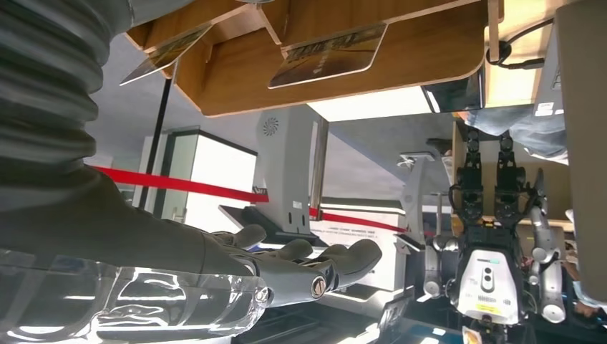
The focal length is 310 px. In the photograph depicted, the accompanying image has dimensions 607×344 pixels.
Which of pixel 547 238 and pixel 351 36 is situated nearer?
pixel 351 36

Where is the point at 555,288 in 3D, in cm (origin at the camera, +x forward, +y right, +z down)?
(155.4, 128.8, 57.2)

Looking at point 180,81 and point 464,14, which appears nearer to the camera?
point 464,14

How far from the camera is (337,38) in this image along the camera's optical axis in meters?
0.148

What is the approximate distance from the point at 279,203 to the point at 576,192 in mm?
1058

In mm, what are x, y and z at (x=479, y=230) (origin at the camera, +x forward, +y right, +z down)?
(1694, 980, 300)

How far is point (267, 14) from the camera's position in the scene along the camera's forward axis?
152mm

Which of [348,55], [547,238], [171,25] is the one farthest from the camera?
[547,238]

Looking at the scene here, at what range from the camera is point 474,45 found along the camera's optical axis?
138mm

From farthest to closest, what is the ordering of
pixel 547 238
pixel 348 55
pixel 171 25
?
pixel 547 238 > pixel 171 25 > pixel 348 55

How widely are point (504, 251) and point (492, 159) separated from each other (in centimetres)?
62.6

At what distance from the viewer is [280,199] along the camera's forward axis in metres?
1.195

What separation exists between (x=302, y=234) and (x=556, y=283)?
136.9cm

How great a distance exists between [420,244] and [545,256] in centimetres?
126.9

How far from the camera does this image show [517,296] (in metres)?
1.541

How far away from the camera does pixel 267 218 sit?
120.5cm

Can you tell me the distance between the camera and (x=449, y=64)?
14.3cm

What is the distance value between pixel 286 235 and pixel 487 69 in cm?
93.1

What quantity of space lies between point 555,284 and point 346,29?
2001mm

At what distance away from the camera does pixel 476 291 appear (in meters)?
1.631

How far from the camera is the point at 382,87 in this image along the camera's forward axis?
159mm

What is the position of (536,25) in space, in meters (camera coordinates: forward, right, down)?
(0.278, 0.213, -0.137)
